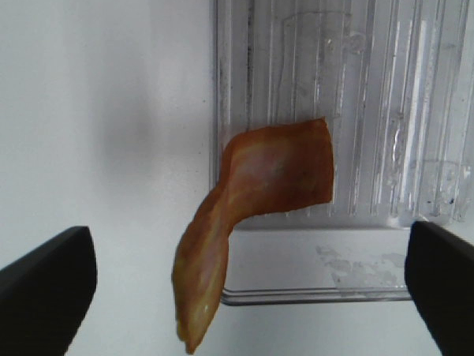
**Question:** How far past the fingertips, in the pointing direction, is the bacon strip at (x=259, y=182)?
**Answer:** 0.067 metres

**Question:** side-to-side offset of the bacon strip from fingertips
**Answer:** Right by 0.005 metres

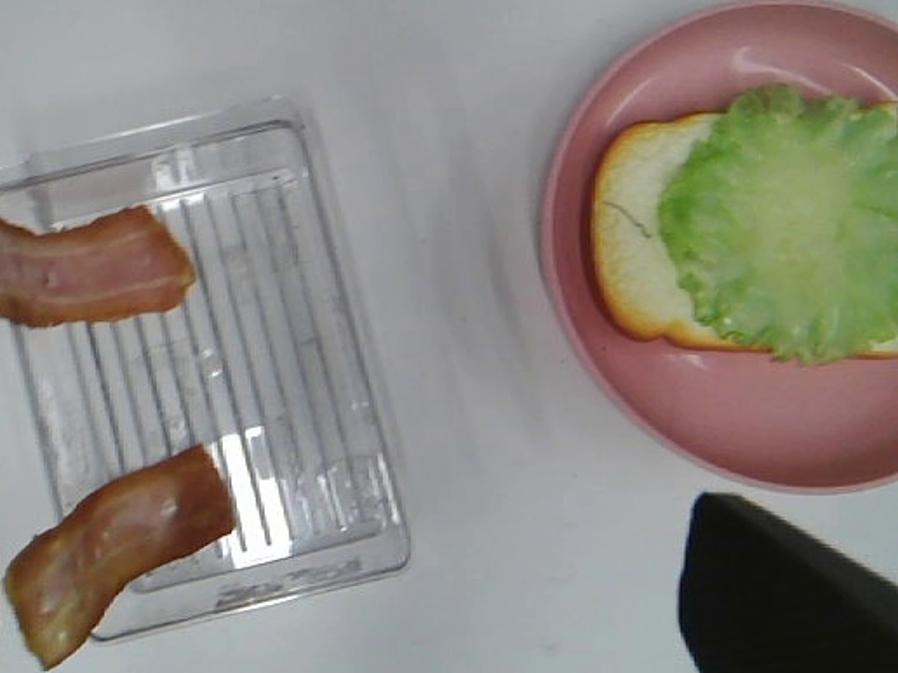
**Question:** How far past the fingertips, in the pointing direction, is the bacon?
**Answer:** 0.267 metres

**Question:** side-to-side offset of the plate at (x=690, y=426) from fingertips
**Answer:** Right by 0.155 metres

